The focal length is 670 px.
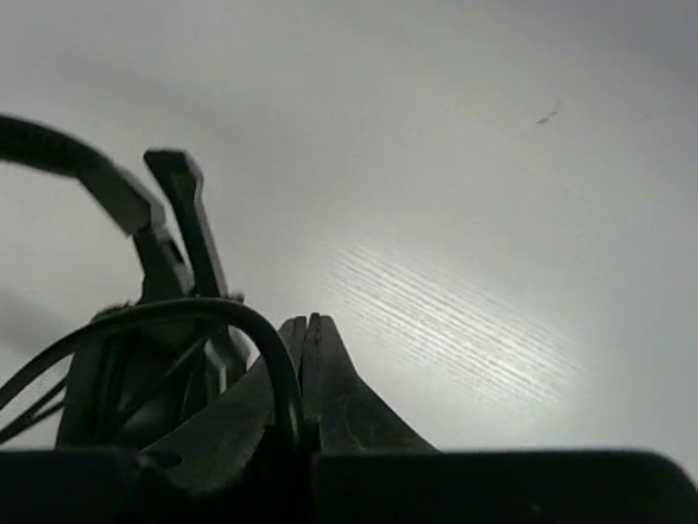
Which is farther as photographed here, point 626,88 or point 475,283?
point 626,88

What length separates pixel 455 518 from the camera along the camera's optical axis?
0.104 ft

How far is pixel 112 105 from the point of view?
438mm

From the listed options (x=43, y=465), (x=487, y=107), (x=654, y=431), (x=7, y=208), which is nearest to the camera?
(x=43, y=465)

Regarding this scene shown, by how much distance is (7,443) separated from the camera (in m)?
0.385

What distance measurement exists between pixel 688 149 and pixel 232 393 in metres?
0.492

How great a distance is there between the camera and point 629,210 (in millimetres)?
478

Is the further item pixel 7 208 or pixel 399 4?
pixel 399 4

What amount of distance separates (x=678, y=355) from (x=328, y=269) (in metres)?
0.246

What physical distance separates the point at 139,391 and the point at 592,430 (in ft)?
1.096

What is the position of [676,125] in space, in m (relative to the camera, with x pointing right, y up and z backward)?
(0.246, 0.102, -0.501)

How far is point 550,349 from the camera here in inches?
17.54

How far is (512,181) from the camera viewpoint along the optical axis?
0.470 metres

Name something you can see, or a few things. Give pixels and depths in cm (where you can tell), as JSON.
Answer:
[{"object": "earcups", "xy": [136, 359], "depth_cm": 20.0}, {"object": "thin black cable", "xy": [245, 325]}]

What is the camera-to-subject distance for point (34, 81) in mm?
433

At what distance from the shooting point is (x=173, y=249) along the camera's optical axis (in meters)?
0.208

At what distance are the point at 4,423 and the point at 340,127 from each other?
0.281 metres

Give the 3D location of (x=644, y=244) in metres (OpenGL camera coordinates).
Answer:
(0.208, 0.013, -0.474)
